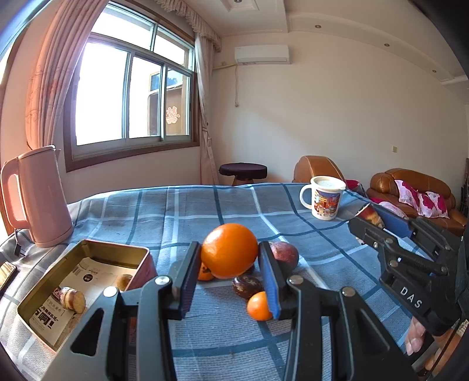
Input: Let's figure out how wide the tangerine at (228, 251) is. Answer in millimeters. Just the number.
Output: 36
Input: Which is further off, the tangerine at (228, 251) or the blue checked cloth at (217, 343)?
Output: blue checked cloth
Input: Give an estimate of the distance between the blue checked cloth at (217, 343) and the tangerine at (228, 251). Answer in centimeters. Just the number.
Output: 12.6
